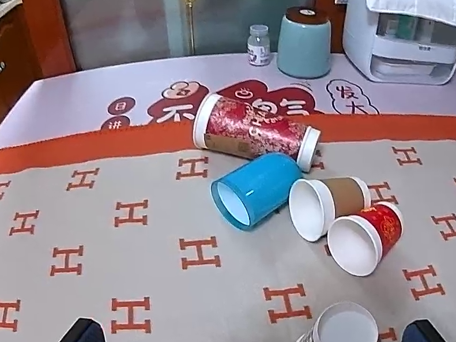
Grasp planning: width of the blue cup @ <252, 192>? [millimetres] 68 millimetres
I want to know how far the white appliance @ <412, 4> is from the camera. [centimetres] 53.6 centimetres
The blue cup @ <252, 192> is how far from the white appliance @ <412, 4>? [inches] 20.0 inches
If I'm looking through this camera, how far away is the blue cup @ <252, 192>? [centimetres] 41.7 centimetres
